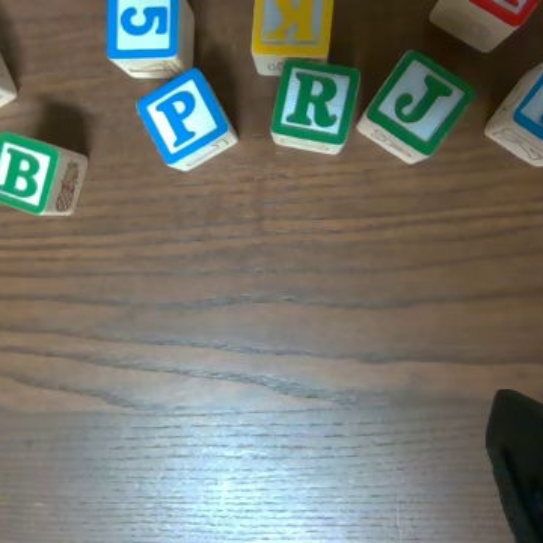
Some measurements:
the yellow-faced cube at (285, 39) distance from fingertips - 156mm
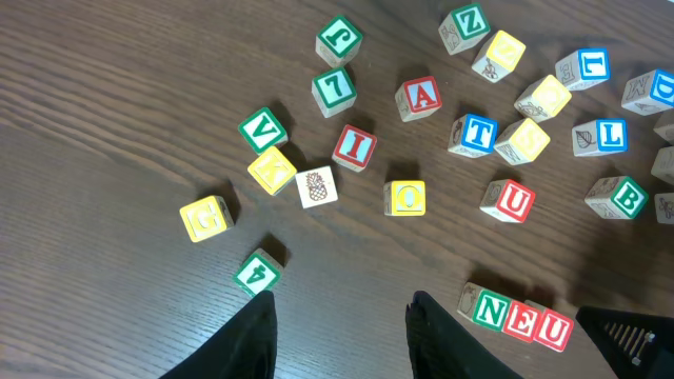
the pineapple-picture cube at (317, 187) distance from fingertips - 195mm
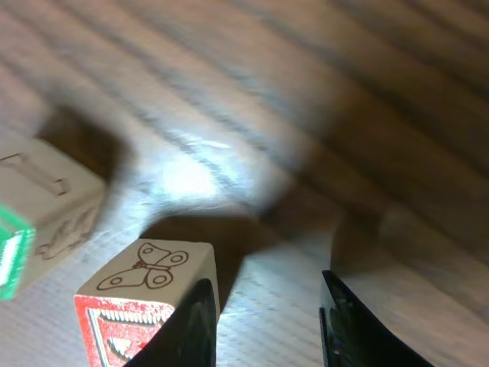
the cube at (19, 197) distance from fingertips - 69mm
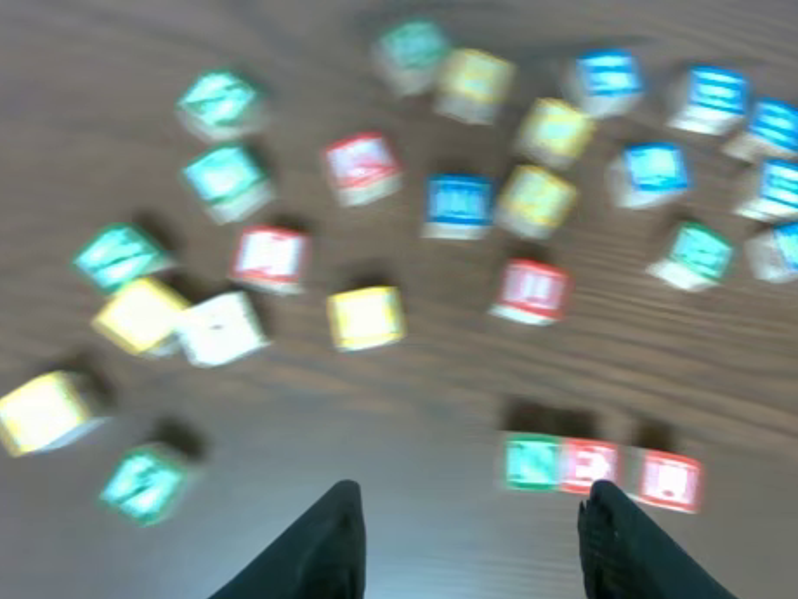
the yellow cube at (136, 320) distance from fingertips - 267mm
